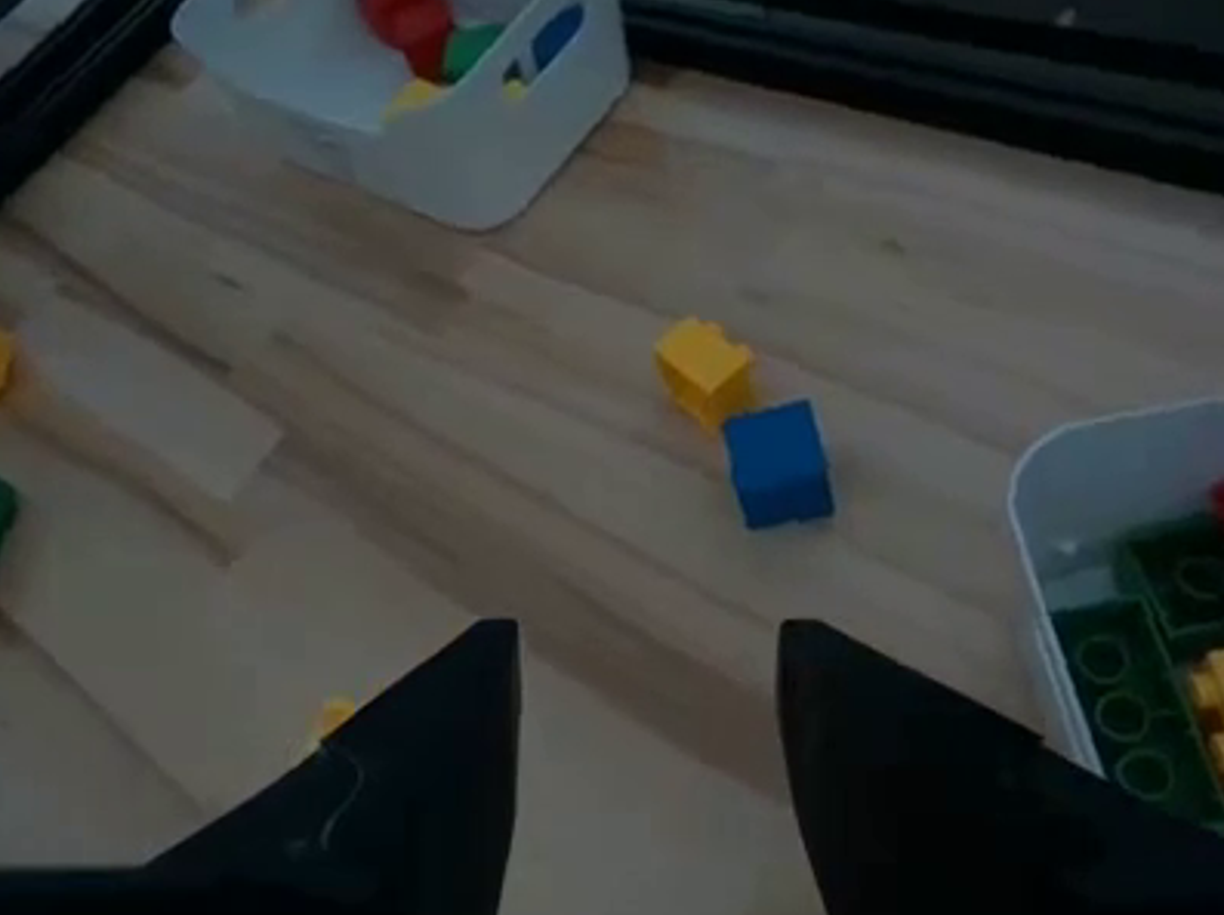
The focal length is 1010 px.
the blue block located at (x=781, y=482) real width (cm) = 3.1
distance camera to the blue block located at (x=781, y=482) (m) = 0.324
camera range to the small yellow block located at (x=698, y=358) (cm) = 35.6
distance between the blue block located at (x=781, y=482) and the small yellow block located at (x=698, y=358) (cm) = 5.9
